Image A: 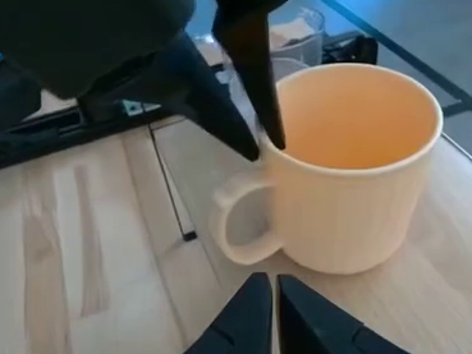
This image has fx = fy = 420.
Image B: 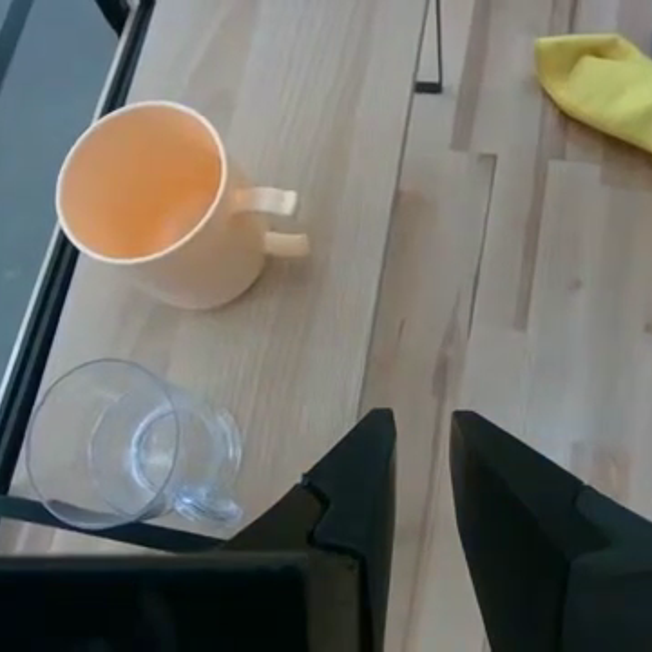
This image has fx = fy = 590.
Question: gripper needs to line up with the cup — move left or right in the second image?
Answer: left

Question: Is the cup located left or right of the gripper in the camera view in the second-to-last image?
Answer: right

